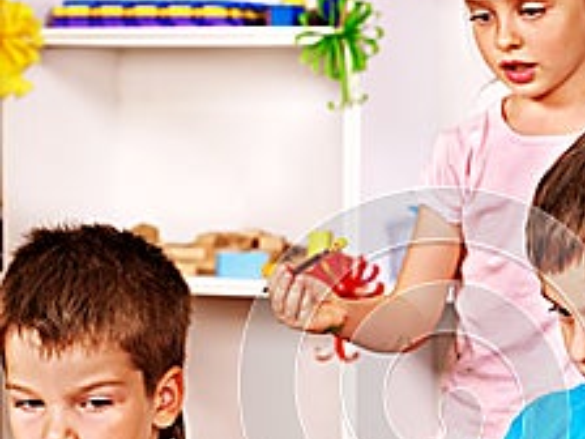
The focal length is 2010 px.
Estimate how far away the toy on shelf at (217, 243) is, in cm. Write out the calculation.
Edge pixels: (132, 232), (289, 242)
Actual span: about 24.7 cm
Span in pixels = sqrt((289 - 132)^2 + (242 - 232)^2) = 157 px
Depth = focal length * actual span / span in pixels = 2010 * 24.7 / 157 = 316.2 cm
